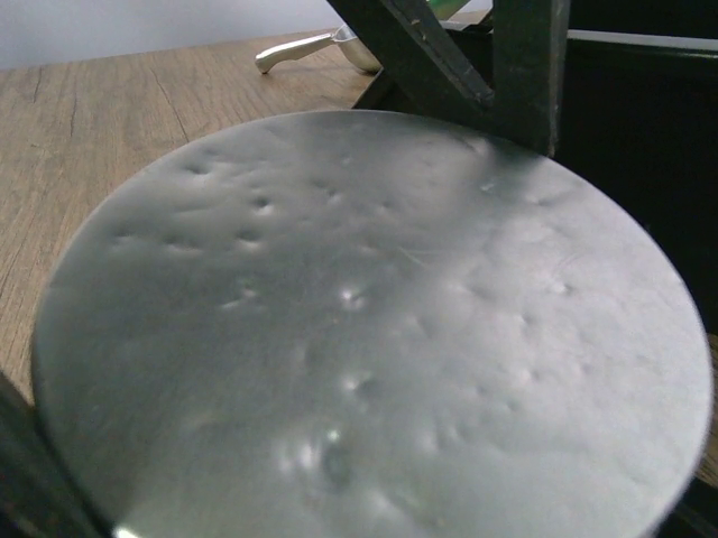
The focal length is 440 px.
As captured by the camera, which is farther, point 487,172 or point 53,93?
point 53,93

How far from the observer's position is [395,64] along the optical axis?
93mm

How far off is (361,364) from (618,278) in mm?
41

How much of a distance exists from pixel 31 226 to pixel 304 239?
18.7 centimetres

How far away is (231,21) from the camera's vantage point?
0.487 meters

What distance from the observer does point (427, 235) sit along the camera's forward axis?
6.7 centimetres

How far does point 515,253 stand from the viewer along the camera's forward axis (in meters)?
0.066

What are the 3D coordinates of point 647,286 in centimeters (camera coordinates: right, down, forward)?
(4.3, 0.3, 6.4)

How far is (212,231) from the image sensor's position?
0.065 meters

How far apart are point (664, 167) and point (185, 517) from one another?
0.126 meters

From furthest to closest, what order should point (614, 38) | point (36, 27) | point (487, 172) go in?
point (36, 27)
point (614, 38)
point (487, 172)

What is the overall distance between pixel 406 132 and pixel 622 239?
0.042m

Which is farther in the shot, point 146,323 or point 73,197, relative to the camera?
point 73,197

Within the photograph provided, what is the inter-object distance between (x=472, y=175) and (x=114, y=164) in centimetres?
22.6

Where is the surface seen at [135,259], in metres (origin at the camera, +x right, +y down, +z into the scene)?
(-0.031, -0.001, 0.061)

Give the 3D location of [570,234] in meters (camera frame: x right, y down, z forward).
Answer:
(0.034, -0.005, 0.069)

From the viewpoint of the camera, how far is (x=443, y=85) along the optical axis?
0.088m

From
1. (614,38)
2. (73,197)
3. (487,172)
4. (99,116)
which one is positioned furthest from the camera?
(99,116)

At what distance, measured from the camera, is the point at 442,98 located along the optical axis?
9.0 cm

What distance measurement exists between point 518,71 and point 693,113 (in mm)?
52

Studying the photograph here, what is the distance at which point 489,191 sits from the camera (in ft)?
0.244

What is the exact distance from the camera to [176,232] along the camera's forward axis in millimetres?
65

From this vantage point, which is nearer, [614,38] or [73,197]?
[614,38]
